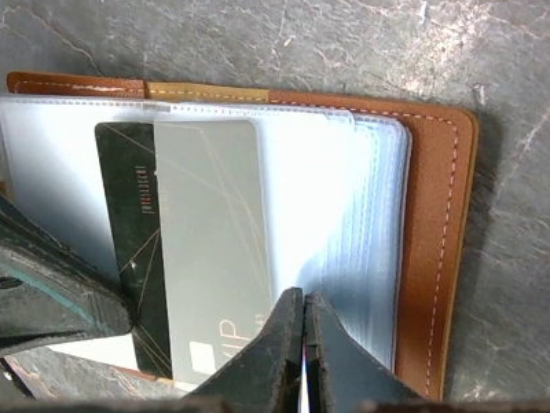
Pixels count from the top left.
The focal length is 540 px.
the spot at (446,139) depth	12 cm
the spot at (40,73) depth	20 cm
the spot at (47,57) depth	20 cm
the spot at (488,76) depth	12 cm
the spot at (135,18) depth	18 cm
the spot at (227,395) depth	8 cm
